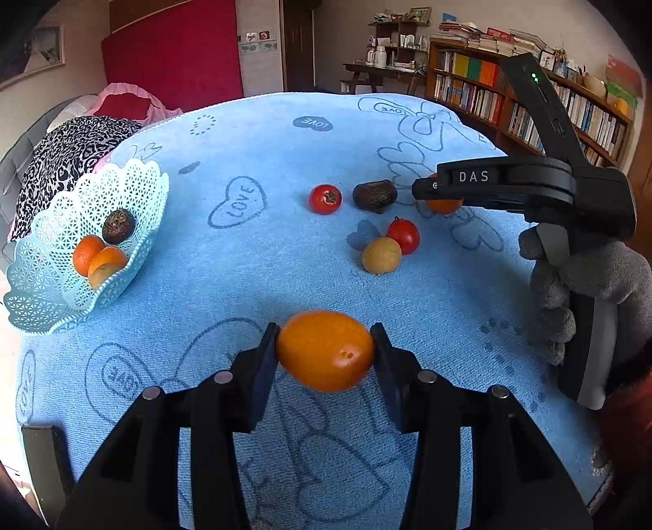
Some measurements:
The red tomato — how wide is it in reality?
My estimate is 29 mm.
What's the z-distance of the blue towel from the camera?
About 313 mm from the camera.
quick check: the tan round fruit at (382, 254) or the large yellow-orange fruit at (324, 350) closer to cam?
the large yellow-orange fruit
Estimate, in the real 3D scene, the distance from the large yellow-orange fruit at (324, 350) to the dark brown fruit at (373, 197).
Somewhere around 152 mm.
